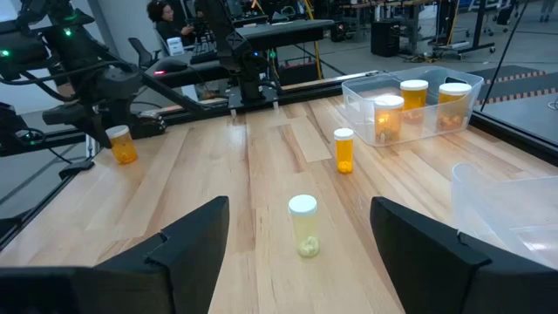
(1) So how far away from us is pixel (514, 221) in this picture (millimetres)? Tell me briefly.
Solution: Roughly 279 mm.
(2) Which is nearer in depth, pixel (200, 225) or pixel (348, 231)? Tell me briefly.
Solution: That's pixel (200, 225).
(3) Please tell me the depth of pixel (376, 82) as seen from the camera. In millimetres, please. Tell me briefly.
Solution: Close to 634 mm.
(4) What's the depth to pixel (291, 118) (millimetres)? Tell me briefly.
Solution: Roughly 656 mm from the viewpoint.
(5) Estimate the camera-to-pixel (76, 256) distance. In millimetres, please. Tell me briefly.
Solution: About 342 mm.
